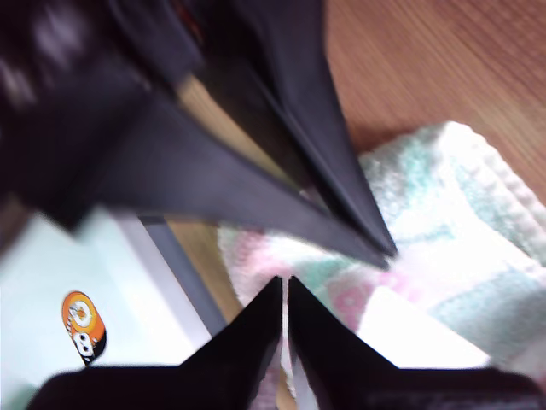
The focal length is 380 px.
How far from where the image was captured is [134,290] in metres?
0.250

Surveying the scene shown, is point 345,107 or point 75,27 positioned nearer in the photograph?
point 75,27

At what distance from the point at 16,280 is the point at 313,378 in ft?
0.976

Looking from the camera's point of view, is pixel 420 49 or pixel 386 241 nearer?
pixel 386 241

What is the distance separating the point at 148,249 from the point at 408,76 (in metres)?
0.180

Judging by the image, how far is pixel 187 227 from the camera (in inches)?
8.90

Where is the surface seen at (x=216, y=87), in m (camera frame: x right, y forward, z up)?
(-0.018, 0.110, 0.034)

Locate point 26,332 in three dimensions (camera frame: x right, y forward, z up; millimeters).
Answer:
(-191, 293, -95)

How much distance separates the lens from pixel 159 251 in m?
0.241

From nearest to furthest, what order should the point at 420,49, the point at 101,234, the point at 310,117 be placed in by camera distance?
the point at 310,117 → the point at 420,49 → the point at 101,234

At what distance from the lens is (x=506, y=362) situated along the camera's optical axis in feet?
0.425

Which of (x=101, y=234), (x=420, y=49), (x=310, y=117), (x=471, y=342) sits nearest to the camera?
(x=310, y=117)

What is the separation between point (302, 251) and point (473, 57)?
0.106m

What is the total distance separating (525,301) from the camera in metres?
0.128

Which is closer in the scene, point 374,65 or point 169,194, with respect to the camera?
point 169,194

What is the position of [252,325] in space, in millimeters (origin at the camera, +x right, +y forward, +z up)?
(-6, 94, -29)

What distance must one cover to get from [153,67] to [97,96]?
12 mm

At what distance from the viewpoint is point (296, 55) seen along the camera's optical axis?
7.9 cm

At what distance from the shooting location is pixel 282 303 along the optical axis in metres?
0.114

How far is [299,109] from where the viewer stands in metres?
0.087

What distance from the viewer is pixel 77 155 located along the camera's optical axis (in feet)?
0.217

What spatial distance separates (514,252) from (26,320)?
0.322 meters

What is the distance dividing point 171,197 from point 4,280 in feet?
1.004
